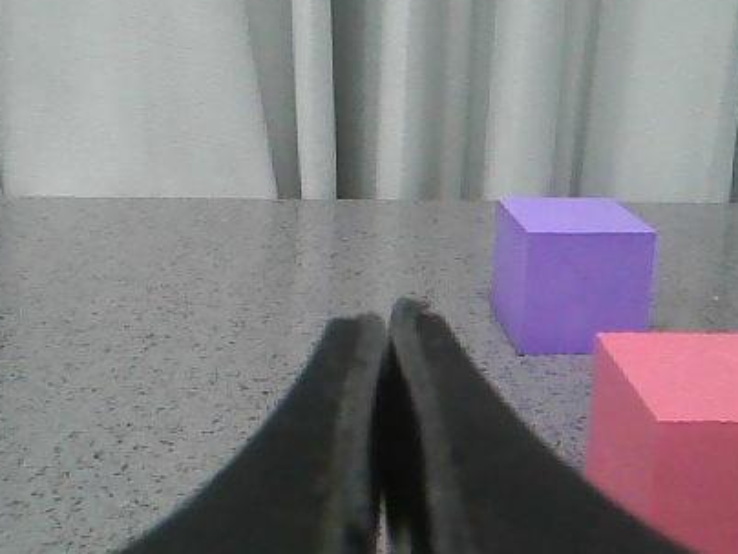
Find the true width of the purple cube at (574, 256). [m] Around 0.079 metres across.
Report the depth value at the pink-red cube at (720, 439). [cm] Roughly 24.5 centimetres from the viewpoint.
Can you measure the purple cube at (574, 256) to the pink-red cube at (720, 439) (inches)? About 6.6 inches.
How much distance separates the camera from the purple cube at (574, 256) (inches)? The purple cube at (574, 256) sits about 16.1 inches away.
